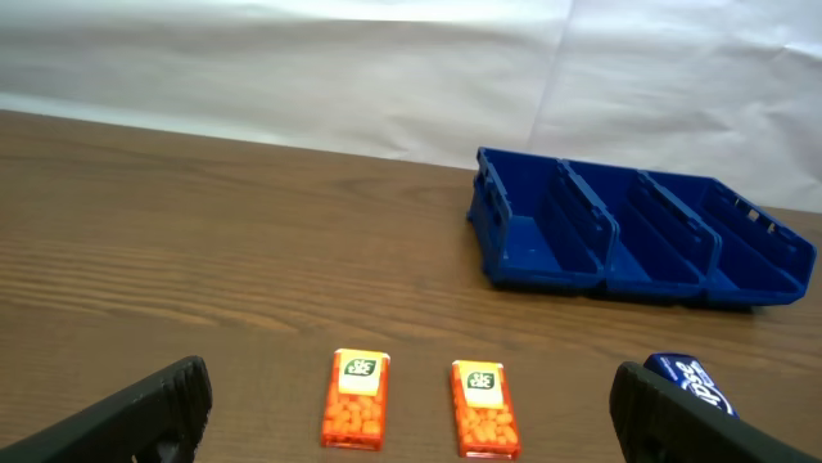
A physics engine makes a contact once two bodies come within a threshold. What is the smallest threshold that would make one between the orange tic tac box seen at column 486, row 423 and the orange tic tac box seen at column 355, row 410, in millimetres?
42
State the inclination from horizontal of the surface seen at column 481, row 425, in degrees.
6
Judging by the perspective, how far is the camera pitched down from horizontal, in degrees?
33
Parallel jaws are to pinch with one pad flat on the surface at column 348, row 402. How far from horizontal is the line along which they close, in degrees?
83
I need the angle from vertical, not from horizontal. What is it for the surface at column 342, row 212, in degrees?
90
